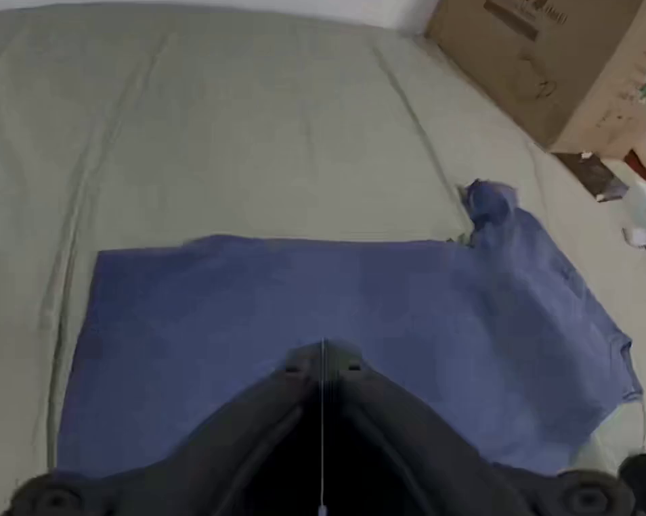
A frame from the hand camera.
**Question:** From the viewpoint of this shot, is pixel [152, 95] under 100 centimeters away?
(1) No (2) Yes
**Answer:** (2) Yes

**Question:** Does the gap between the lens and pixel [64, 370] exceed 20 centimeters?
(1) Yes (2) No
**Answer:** (1) Yes

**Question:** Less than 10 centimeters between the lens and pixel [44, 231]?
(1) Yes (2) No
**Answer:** (2) No

